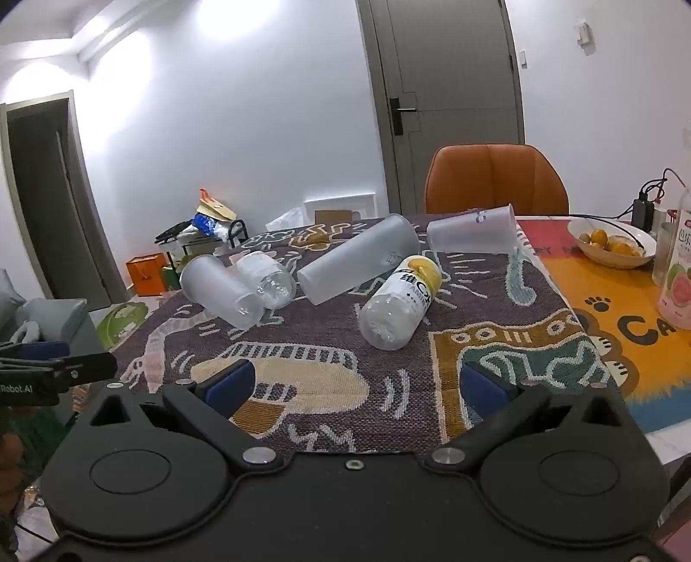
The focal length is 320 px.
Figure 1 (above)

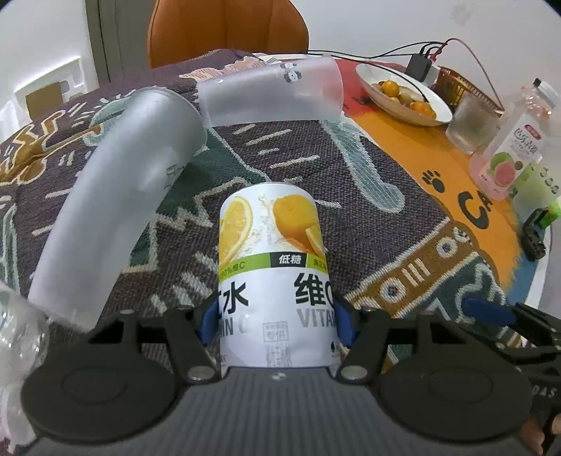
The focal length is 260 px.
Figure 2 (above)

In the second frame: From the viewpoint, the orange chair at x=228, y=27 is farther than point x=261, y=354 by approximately 0.4 meters.
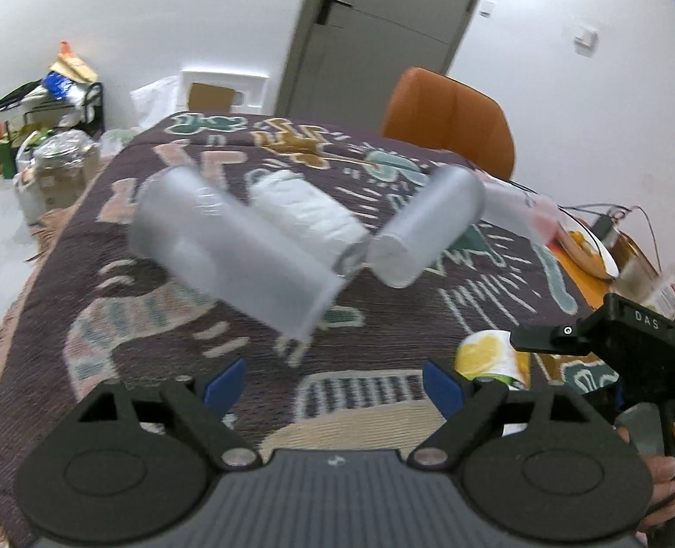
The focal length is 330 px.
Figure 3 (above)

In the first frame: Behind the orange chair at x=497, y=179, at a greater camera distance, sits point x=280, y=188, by 1.1 meters.
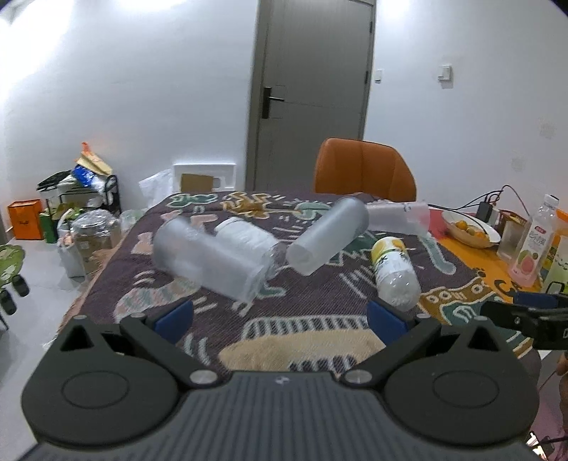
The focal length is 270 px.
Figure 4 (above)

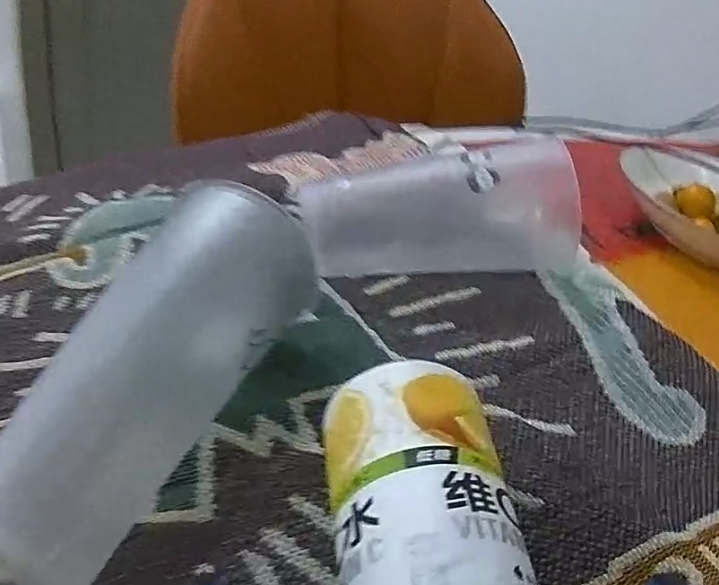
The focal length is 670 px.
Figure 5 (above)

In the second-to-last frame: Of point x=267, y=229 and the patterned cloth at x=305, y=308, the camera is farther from point x=267, y=229.
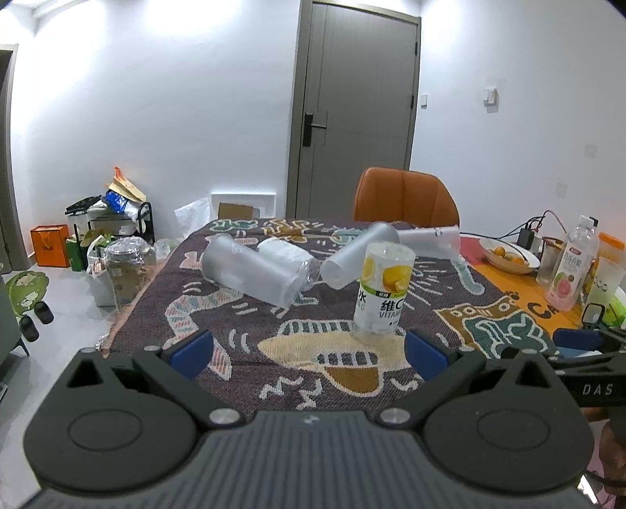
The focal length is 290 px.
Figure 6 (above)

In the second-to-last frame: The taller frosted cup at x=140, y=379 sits 0.2 meters from the camera.
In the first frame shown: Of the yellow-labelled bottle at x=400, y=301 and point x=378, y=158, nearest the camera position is the yellow-labelled bottle at x=400, y=301.
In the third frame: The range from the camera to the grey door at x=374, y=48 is 1.4 meters.
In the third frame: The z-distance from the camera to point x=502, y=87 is 1.2 meters.
